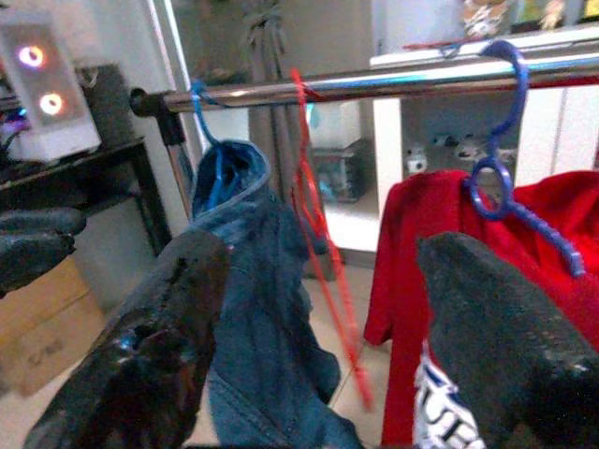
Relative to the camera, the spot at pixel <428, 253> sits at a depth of 3.9 in.
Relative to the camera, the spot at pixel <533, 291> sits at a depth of 2.8 in.
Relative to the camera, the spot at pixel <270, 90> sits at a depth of 13.6 in.
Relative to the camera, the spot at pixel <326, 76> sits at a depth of 12.4 in.
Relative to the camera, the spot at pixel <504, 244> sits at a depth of 12.0 in.
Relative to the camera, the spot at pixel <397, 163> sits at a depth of 36.7 in.
